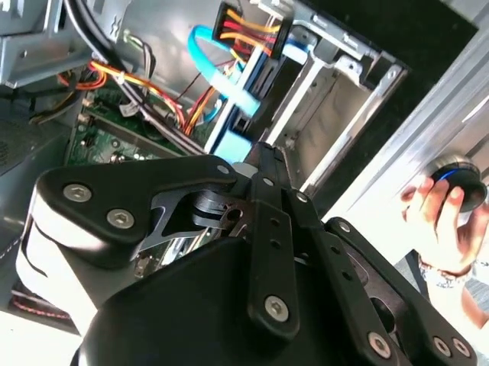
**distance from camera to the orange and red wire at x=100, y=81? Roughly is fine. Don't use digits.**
Twelve inches.

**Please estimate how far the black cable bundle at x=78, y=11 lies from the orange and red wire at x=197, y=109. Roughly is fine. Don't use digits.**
Five inches.

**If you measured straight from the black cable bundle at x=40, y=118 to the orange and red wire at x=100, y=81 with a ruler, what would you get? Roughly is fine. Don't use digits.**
Four inches.

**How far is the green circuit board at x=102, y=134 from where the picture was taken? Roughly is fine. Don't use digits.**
Fifteen inches.

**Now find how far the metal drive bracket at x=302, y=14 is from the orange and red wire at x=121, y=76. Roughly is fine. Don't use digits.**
Six inches.

